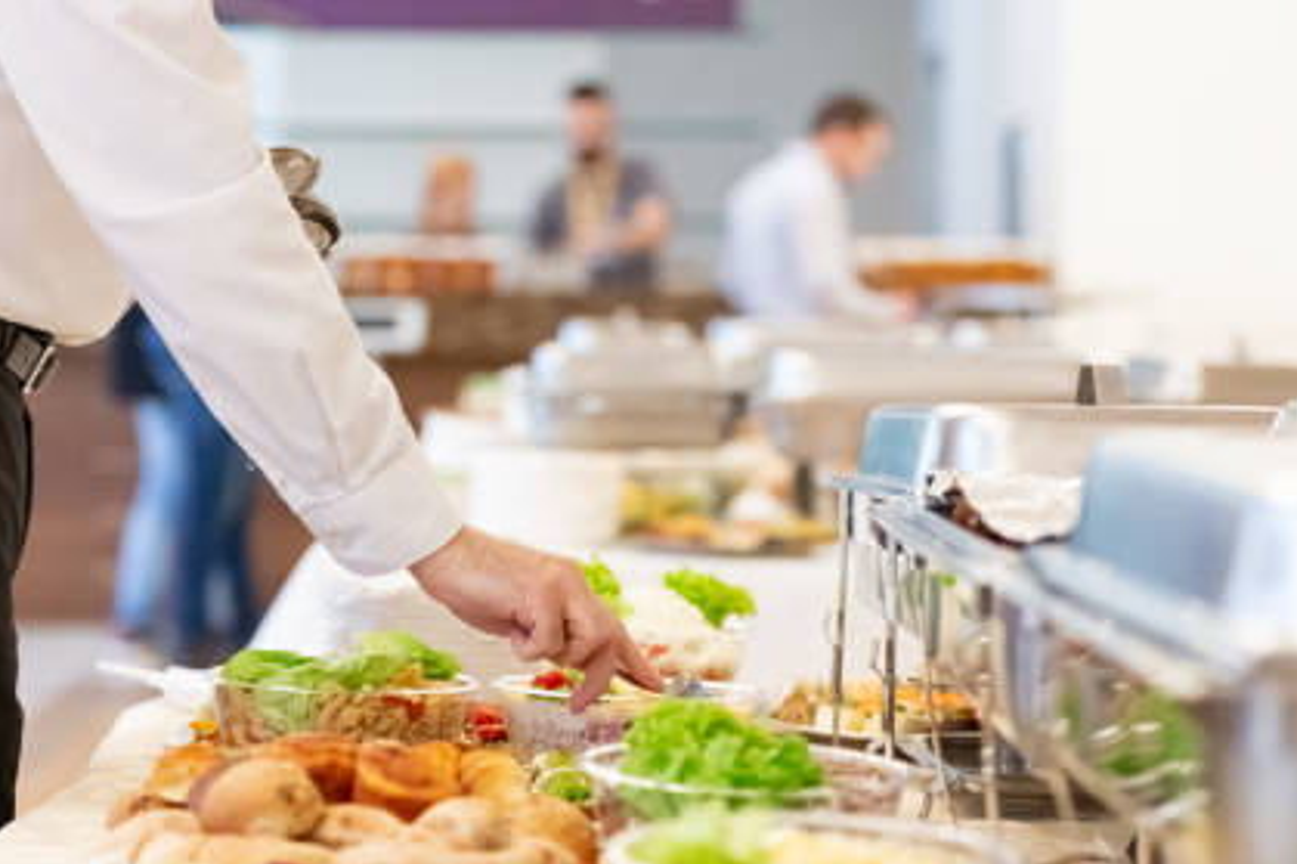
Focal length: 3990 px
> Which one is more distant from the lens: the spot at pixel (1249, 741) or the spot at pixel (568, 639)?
My answer is the spot at pixel (568, 639).
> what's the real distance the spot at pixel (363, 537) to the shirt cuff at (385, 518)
They're about 0.03 m apart.
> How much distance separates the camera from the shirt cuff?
About 3.27 m.
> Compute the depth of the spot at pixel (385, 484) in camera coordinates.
Approximately 3.27 m.
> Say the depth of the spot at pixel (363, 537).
The spot at pixel (363, 537) sits about 3.28 m away.
